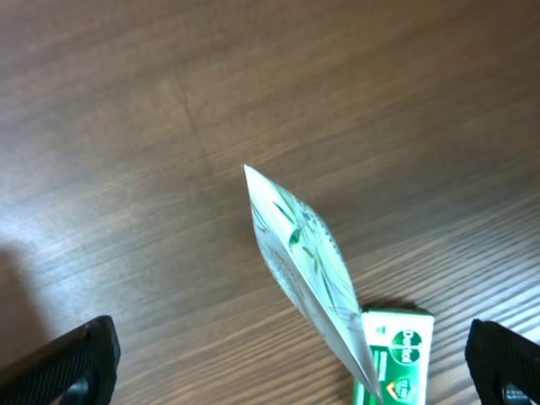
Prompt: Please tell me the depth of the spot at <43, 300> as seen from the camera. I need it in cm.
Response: 31.7

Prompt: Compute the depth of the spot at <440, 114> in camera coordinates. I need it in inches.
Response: 12.0

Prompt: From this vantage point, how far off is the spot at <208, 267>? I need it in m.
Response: 0.311

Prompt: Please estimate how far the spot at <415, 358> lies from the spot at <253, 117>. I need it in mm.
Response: 234

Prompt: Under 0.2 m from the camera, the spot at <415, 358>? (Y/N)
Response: N

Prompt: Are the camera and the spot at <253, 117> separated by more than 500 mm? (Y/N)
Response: N

